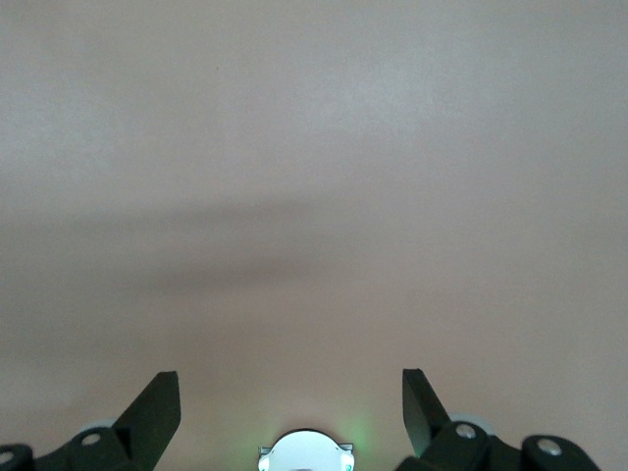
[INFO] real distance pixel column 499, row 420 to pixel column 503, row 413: 1.7 centimeters
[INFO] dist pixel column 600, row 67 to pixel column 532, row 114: 11.4 centimeters
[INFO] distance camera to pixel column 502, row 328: 68.8 centimeters
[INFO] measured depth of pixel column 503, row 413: 73.3 centimeters
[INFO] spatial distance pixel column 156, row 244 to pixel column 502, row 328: 63.7 centimeters
